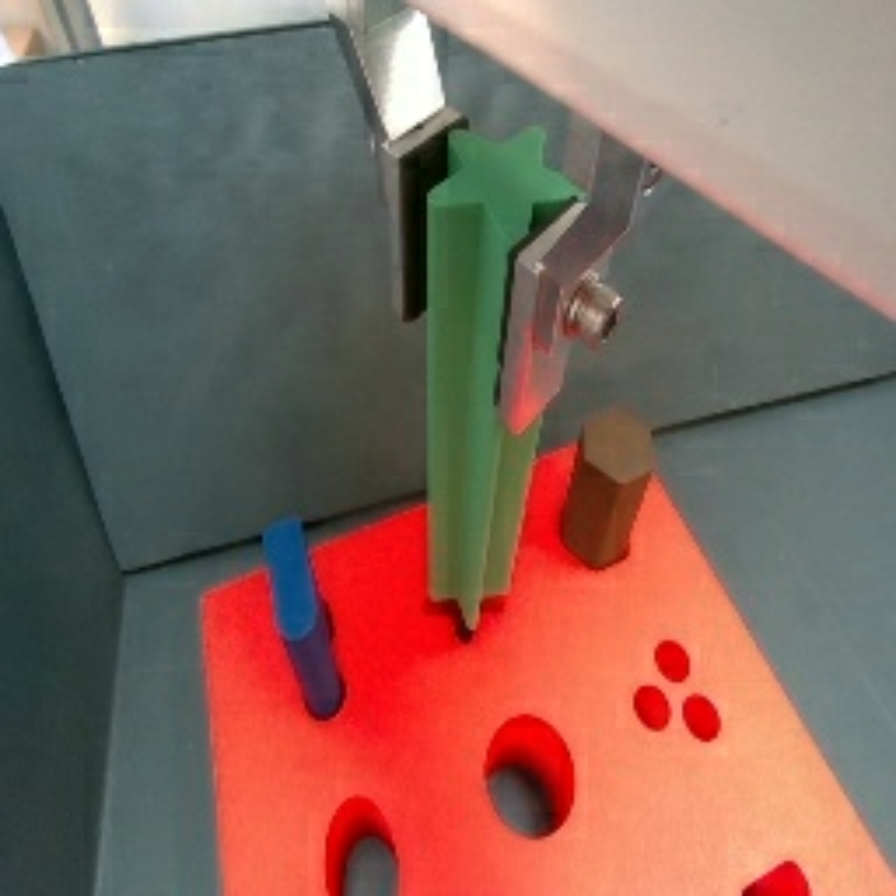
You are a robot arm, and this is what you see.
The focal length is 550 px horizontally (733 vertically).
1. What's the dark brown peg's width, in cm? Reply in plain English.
The dark brown peg: about 2.9 cm.
